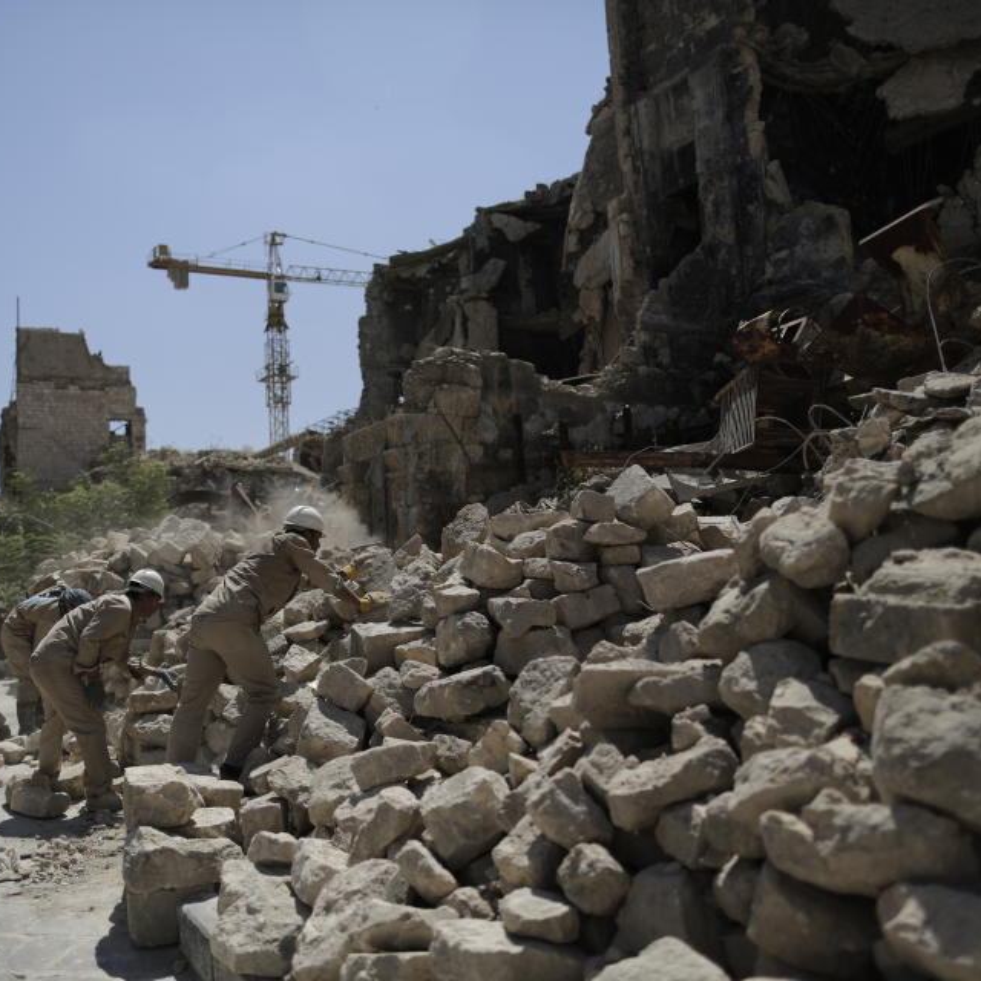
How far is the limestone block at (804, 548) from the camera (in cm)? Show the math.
Edges: (758, 548), (850, 548)
Physical span ≈ 27.5 cm
Apparent span = 850 − 758 = 92 px
Focal length ≈ 950 px
Distance from the camera = focal length × physical span ÷ apparent span = 950 × 27.5 ÷ 92 = 284.0 cm
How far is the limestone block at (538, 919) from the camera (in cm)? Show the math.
Edges: (497, 907), (580, 924)
Physical span ≈ 23.4 cm
Apparent span = √((580 − 497)² + (924 − 907)²) = 85 px
Distance from the camera = focal length × physical span ÷ apparent span = 950 × 23.4 ÷ 85 = 261.5 cm
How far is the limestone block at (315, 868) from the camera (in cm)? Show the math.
Edges: (343, 850), (298, 899)
Physical span ≈ 24.9 cm
Apparent span = √((343 − 298)² + (899 − 850)²) = 67 px
Distance from the camera = focal length × physical span ÷ apparent span = 950 × 24.9 ÷ 67 = 353.1 cm
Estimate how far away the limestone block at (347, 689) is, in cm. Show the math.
Edges: (319, 673), (369, 699)
Physical span ≈ 29.2 cm
Apparent span = √((369 − 319)² + (699 − 673)²) = 56 px
Distance from the camera = focal length × physical span ÷ apparent span = 950 × 29.2 ÷ 56 = 495.4 cm
